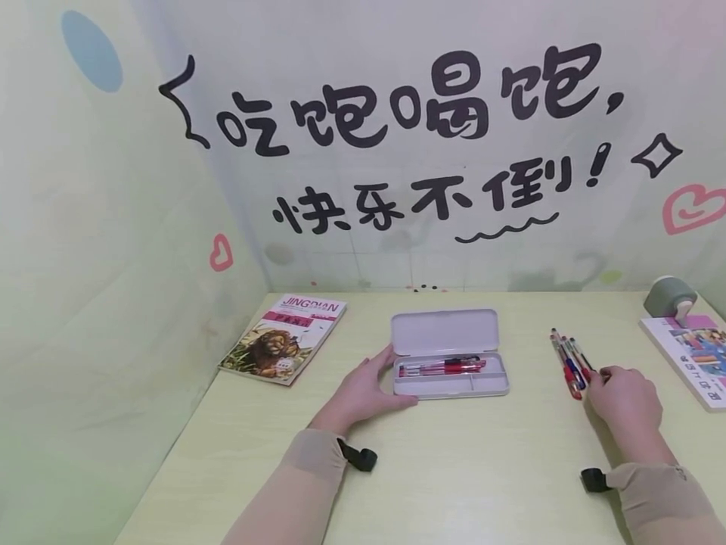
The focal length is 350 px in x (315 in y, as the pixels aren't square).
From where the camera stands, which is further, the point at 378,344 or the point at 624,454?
the point at 378,344

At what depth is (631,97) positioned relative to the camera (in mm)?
464

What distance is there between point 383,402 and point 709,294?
2.317 ft

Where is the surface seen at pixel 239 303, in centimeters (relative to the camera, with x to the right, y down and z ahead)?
(-26.1, 7.4, 79.8)

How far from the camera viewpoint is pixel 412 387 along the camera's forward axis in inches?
23.84

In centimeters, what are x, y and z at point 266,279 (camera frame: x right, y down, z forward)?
(-22.6, 2.0, 88.1)

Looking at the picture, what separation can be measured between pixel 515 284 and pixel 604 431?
1.204ft

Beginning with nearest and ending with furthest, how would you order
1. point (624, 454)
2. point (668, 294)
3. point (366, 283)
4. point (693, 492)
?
point (693, 492) → point (624, 454) → point (668, 294) → point (366, 283)

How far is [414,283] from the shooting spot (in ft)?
2.634

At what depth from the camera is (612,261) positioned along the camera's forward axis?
653mm

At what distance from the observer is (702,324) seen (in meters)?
0.578

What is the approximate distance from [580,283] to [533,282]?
99 millimetres

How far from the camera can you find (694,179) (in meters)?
0.517

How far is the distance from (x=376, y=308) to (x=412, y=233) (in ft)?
0.671

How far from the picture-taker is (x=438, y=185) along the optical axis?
60.6 centimetres

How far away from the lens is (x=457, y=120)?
1.708 ft

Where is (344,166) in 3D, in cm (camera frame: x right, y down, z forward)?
(-3.0, -20.3, 61.9)

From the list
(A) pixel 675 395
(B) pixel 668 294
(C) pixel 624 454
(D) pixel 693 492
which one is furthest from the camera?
(B) pixel 668 294

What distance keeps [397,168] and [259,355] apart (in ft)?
1.557

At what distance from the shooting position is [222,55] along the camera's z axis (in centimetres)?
54.3

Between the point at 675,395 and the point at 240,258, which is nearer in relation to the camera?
the point at 675,395

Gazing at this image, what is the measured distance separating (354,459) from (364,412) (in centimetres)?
7.2

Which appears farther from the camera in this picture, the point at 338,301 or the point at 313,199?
the point at 338,301
